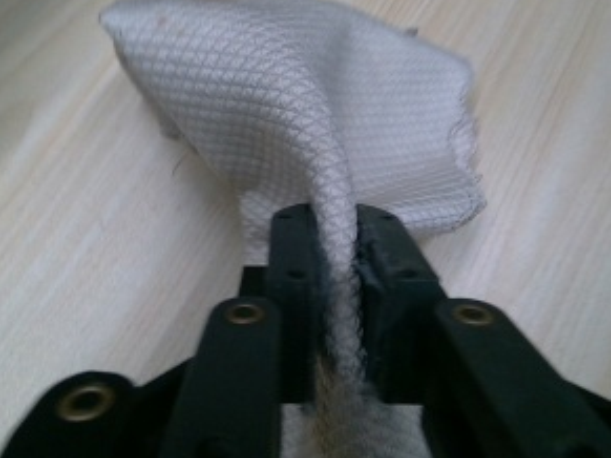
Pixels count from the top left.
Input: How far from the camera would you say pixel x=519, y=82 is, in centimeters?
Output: 17.5cm
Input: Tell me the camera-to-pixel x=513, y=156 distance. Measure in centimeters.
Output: 16.5cm
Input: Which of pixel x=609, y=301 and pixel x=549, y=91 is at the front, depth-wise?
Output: pixel x=609, y=301
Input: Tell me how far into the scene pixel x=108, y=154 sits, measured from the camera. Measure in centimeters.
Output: 15.4cm
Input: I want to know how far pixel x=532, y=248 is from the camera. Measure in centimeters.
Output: 15.4cm
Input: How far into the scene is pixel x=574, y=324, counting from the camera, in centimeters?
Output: 14.7cm
